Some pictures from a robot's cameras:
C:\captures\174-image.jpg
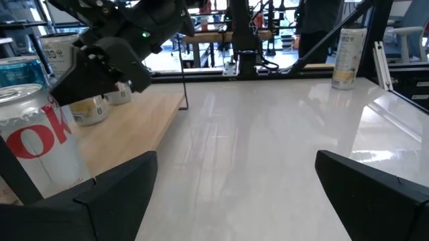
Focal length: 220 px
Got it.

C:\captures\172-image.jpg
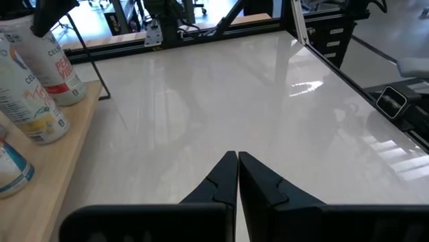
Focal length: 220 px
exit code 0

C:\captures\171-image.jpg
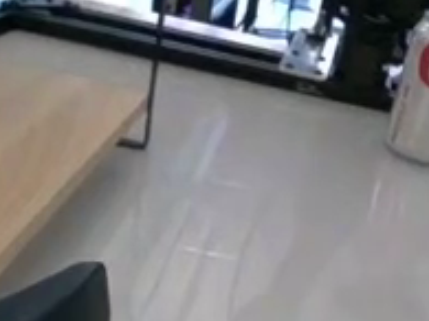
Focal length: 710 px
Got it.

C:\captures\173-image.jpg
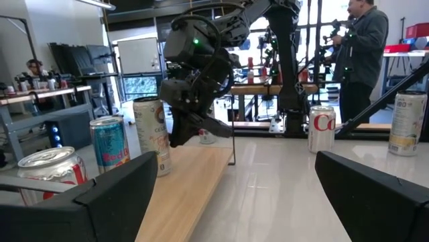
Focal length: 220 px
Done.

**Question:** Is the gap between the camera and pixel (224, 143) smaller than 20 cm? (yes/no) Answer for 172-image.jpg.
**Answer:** No.

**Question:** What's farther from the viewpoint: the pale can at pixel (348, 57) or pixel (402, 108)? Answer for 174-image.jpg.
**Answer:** The pale can at pixel (348, 57).

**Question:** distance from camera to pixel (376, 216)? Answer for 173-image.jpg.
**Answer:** 7.2 cm.

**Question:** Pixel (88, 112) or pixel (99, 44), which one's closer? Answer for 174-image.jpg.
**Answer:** Pixel (99, 44).

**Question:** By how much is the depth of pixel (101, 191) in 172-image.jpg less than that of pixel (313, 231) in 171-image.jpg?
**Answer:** 15.7 cm.

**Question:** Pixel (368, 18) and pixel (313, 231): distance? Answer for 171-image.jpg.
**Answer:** 29.7 cm.

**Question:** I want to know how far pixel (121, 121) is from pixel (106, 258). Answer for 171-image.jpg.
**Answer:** 10.2 cm.

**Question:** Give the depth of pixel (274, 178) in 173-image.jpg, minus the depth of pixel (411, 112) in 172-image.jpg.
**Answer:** 13.4 cm.

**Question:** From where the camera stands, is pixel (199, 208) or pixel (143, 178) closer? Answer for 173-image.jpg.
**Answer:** Pixel (143, 178).

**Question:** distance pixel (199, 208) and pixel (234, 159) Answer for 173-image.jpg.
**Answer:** 25.6 cm.

